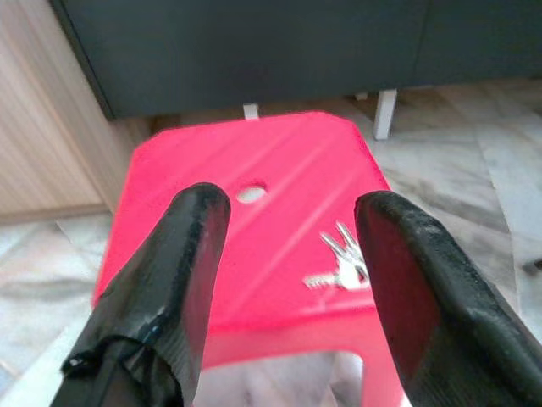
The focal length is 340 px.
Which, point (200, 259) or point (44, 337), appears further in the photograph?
point (44, 337)

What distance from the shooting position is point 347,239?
0.839 ft

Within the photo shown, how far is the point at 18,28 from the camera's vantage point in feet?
1.887

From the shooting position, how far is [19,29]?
22.81 inches

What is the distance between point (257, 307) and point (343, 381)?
1.463ft

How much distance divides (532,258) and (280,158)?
691 millimetres

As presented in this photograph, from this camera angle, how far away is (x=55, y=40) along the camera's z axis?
26.38 inches

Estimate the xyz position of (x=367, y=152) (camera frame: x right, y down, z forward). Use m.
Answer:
(0.095, -0.044, 0.331)

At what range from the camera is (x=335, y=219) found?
0.270m

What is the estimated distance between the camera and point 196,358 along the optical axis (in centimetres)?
6.9

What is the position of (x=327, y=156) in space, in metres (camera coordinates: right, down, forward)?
(0.055, -0.039, 0.328)

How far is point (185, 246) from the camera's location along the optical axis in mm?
65

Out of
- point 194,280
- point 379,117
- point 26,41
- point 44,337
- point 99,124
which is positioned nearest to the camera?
point 194,280

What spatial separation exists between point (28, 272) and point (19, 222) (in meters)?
0.171

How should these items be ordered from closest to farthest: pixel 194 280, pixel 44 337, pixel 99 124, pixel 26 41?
pixel 194 280
pixel 26 41
pixel 44 337
pixel 99 124

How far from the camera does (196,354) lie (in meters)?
0.068

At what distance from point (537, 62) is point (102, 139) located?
3.480 feet

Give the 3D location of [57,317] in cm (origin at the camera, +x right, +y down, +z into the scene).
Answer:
(-44.7, 25.3, 71.5)

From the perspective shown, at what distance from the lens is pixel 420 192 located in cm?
87.0

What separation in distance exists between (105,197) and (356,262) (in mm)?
723

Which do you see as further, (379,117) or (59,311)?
(379,117)

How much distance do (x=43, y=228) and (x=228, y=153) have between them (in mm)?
792
